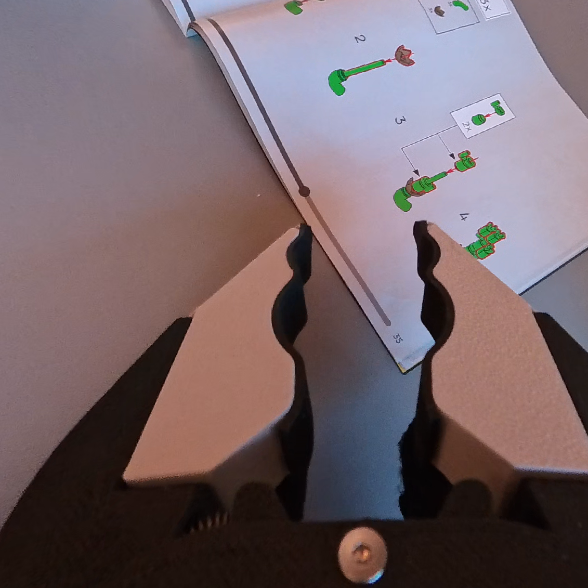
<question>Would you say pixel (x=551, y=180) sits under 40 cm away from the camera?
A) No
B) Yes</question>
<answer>B)</answer>
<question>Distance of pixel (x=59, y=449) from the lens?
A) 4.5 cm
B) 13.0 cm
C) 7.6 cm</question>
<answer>C)</answer>
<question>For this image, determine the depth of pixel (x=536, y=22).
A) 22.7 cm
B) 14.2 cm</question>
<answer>A)</answer>
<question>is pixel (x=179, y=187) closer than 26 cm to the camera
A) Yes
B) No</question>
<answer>A)</answer>
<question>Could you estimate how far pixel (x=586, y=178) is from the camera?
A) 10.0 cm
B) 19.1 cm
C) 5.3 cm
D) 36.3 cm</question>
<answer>B)</answer>
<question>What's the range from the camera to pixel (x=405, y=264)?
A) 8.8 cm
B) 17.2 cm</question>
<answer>B)</answer>
